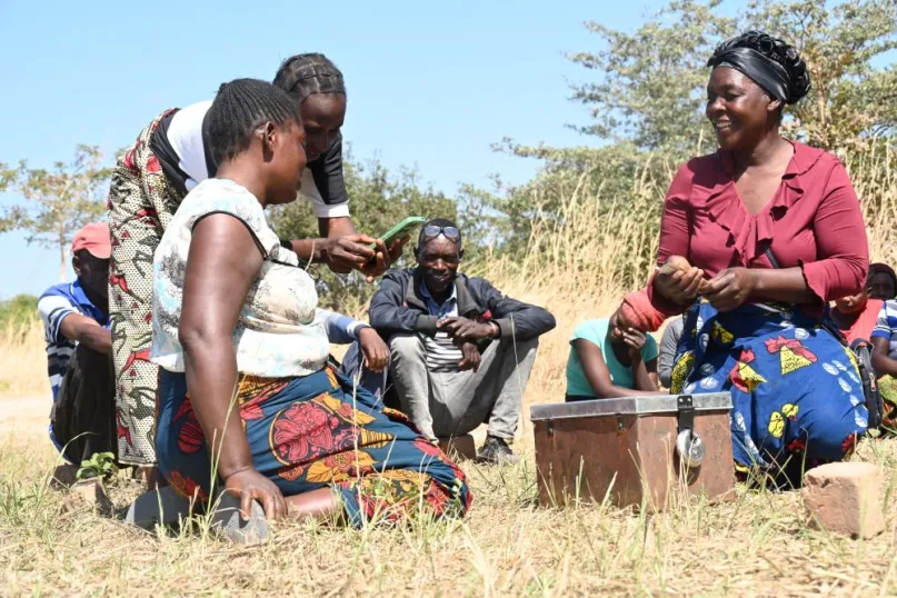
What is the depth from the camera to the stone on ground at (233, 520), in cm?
282.8
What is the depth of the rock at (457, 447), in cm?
605.1
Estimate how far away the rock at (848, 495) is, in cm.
274.6
